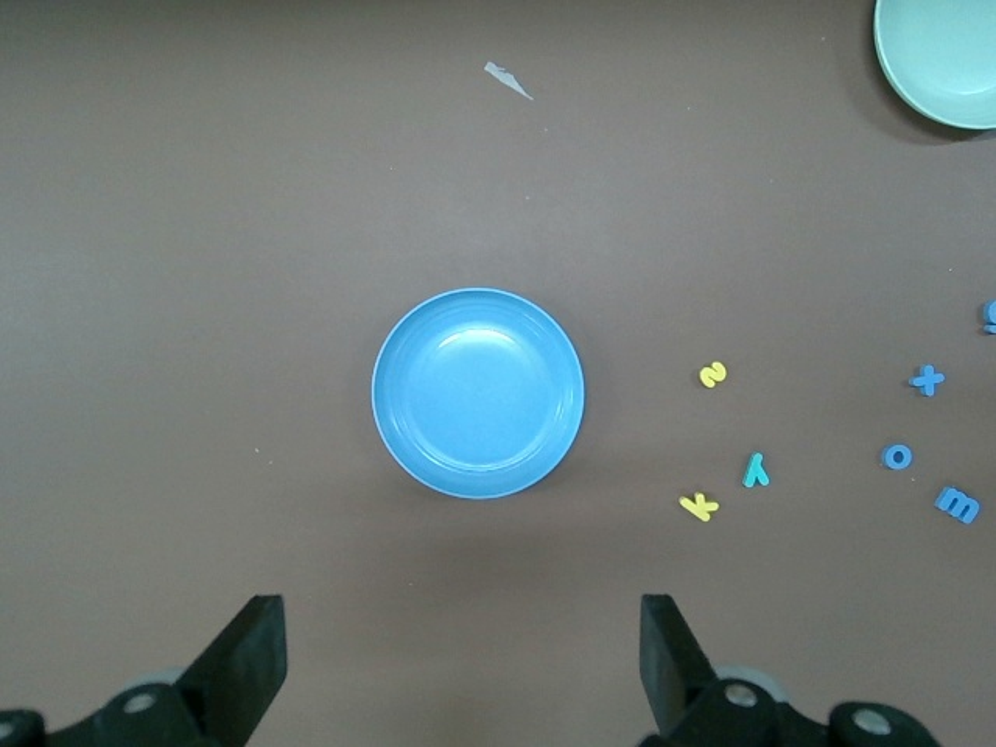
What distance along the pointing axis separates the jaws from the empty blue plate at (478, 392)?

418 mm

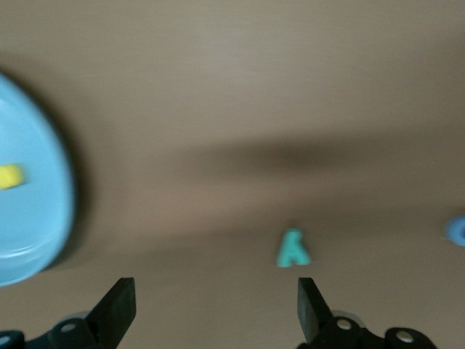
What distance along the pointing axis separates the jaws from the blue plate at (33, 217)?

88 mm

